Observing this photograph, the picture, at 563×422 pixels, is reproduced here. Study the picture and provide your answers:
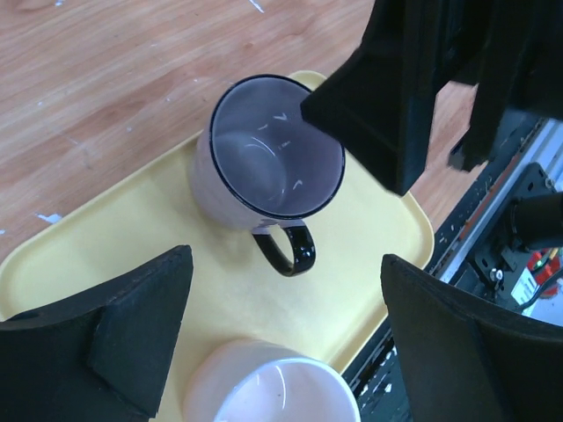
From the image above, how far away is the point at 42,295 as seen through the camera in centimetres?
21.2

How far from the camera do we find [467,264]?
0.385 metres

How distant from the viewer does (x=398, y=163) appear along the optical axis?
5.50 inches

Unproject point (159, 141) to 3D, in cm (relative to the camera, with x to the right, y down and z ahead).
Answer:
(-9.7, -5.5, 26.0)

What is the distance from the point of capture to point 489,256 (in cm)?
39.3

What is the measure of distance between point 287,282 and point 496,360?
0.223 meters

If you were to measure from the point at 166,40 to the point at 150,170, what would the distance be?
111 millimetres

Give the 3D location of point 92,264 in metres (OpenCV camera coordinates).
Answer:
(-0.129, 0.033, 0.226)

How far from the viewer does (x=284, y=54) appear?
322 mm

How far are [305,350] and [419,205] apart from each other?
181 millimetres

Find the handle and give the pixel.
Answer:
(286, 250)

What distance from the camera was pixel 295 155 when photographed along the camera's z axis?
0.260 metres

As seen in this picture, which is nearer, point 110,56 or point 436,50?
point 436,50

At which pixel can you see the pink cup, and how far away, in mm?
(274,396), 255 mm

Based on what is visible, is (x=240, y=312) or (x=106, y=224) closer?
(x=106, y=224)

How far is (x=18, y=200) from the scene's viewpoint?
0.709 ft

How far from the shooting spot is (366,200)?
331mm

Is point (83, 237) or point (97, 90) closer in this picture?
point (83, 237)

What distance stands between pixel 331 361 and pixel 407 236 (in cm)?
14.3

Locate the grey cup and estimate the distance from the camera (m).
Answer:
(264,154), 0.276 m
